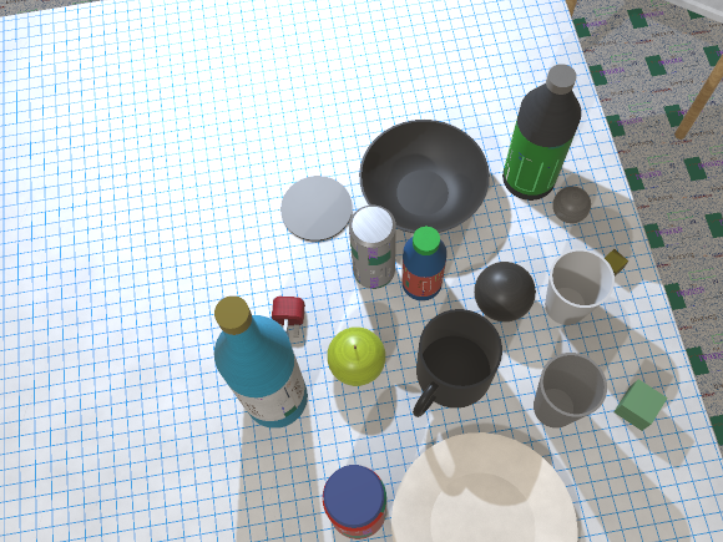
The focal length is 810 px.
Operator: Would the charger located at (x=288, y=313) be farther from the viewpoint than the bottle located at (x=258, y=364)? True or false?
Robot: True
Operator: Which lies at a shorter distance from the camera: the point at (x=635, y=183) or the point at (x=320, y=221)?
Robot: That would be the point at (x=320, y=221).
Operator: Camera-wise, the ball located at (x=571, y=204) or the point at (x=348, y=530), which is closer?
Robot: Going with the point at (x=348, y=530).
Operator: How far away does the cup located at (x=569, y=390) sit from the point where this was shot?
Robot: The depth is 94.9 centimetres.
Operator: Along the viewing direction, how far away is the point at (x=332, y=267)?
Robot: The depth is 103.4 centimetres.
Operator: camera to the point at (x=403, y=511) distance pls
Robot: I'd estimate 90.4 centimetres.
